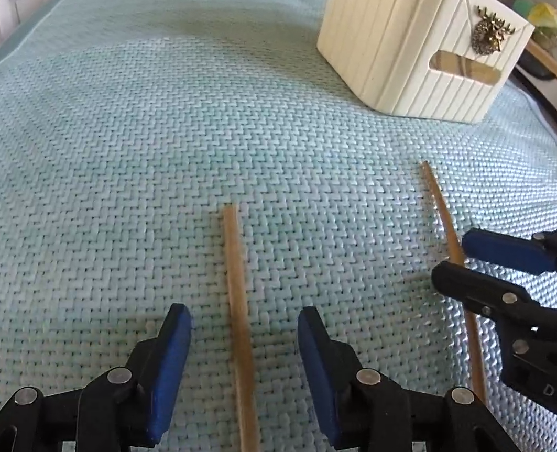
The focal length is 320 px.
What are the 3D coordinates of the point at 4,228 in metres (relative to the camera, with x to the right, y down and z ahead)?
(-0.141, 0.000, 0.124)

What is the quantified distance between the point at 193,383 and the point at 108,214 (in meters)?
0.090

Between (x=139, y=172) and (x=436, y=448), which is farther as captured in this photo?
(x=139, y=172)

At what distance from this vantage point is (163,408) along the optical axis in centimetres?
7.1

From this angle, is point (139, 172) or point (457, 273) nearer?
point (457, 273)

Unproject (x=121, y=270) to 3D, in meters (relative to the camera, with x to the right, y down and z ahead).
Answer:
(-0.068, 0.019, 0.128)

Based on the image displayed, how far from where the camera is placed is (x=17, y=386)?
0.087 m

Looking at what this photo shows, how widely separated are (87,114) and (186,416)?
190 mm

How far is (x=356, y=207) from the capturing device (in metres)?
0.173

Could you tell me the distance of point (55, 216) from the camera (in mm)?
135

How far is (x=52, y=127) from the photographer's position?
6.60 inches

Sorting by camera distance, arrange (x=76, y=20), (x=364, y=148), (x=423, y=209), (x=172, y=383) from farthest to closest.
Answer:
(x=76, y=20)
(x=364, y=148)
(x=423, y=209)
(x=172, y=383)

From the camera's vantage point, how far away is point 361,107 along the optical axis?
0.778ft

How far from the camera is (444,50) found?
187 mm

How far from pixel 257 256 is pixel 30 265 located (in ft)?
0.358

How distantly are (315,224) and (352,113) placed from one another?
0.372 feet

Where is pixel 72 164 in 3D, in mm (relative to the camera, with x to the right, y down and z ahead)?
(-116, -36, 155)

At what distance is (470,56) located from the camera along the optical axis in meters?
0.194

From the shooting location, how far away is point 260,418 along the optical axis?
10.6 cm

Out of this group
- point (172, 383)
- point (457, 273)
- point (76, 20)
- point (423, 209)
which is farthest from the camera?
point (76, 20)

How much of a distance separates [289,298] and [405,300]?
0.190 ft

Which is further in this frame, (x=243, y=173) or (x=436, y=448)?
(x=243, y=173)

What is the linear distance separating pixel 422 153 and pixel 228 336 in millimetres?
182
